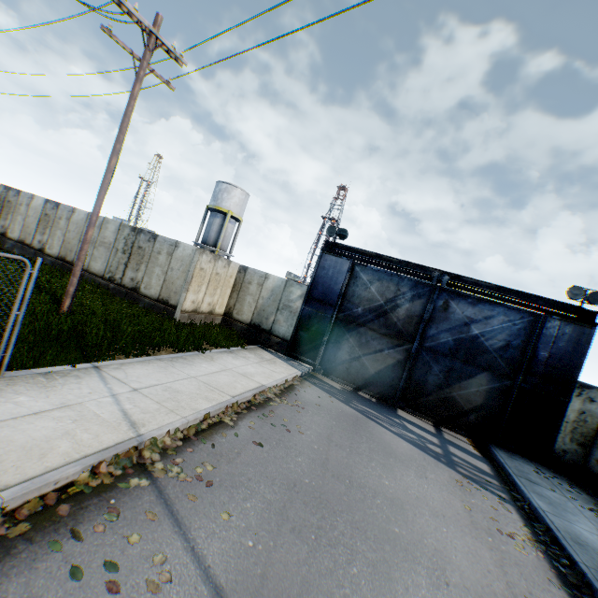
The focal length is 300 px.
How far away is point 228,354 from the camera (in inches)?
457

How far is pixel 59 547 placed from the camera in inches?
122

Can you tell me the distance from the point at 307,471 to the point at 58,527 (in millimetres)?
4018

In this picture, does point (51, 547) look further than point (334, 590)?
No

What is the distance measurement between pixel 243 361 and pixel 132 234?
871 cm

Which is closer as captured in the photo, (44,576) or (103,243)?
(44,576)

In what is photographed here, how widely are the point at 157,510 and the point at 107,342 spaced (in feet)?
18.8

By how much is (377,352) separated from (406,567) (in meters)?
9.47

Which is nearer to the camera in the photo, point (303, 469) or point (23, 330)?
point (303, 469)

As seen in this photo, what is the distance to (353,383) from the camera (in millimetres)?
13820

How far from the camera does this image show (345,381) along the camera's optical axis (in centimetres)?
1395

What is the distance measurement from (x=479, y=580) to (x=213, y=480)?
4438 mm

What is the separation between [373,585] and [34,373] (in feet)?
22.2

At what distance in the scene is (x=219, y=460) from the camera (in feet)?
17.7

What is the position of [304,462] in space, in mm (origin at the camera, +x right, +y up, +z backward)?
(107, -3428, -6250)

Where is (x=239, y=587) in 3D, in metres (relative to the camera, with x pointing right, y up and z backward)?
(-0.66, -3.21, -3.33)

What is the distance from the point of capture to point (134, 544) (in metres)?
3.40

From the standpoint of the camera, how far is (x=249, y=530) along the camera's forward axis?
13.5 ft

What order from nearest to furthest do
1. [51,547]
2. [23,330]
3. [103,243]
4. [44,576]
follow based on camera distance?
[44,576], [51,547], [23,330], [103,243]

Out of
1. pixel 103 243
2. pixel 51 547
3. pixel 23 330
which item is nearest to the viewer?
pixel 51 547

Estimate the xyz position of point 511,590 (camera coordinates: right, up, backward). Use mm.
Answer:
(3327, -4555, -4680)

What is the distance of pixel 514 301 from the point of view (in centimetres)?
1195

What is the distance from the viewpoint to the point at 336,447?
7.46 m
